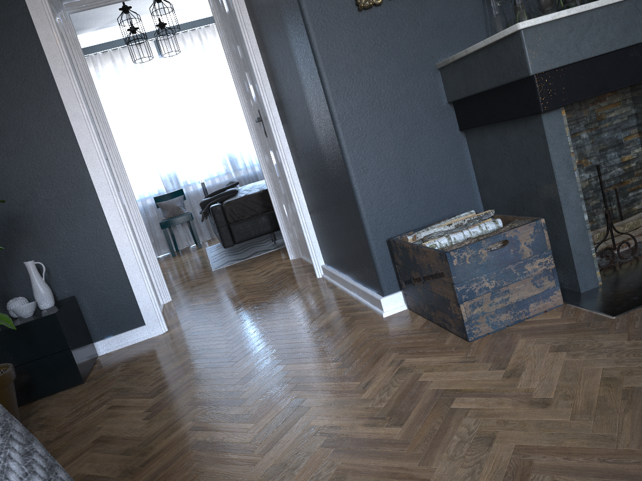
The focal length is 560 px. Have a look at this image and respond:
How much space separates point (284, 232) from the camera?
14.4ft

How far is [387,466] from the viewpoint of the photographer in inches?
52.9

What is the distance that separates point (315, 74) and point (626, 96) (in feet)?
4.75

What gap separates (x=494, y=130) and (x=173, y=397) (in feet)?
5.46

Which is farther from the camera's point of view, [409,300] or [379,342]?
[409,300]

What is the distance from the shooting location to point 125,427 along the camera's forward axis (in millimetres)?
2069

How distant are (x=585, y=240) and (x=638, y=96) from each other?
98 cm

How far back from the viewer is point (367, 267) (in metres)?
2.54

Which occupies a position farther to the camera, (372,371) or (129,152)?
(129,152)

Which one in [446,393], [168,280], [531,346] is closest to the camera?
[446,393]

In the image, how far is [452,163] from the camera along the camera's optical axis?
2444mm

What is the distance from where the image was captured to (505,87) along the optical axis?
201cm

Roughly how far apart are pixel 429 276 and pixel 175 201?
5.89 m

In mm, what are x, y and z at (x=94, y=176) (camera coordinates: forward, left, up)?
(3134, 1274, 412)

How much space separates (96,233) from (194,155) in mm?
4856

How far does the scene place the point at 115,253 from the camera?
3238 millimetres

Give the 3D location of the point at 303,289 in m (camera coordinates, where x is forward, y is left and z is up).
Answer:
(3.34, 0.10, -0.24)

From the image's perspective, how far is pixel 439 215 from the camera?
2.46 m

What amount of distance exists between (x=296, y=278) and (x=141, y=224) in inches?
51.6

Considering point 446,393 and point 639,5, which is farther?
point 639,5

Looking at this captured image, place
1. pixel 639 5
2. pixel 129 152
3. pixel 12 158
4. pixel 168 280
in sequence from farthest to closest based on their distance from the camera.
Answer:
pixel 129 152 → pixel 168 280 → pixel 12 158 → pixel 639 5

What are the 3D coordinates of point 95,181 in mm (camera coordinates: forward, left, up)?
(3138, 1272, 381)

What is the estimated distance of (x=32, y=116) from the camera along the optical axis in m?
3.06
